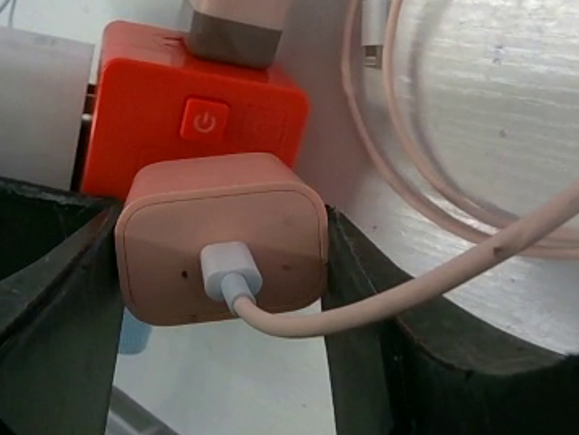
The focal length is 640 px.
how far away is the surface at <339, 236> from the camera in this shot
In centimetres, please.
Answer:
13 cm
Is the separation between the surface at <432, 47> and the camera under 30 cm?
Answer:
yes
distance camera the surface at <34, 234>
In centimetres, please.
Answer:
17 cm
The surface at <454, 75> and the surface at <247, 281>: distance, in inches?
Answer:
4 in
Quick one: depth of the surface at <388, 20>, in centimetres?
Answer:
19 cm
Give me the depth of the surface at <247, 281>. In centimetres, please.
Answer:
12 cm
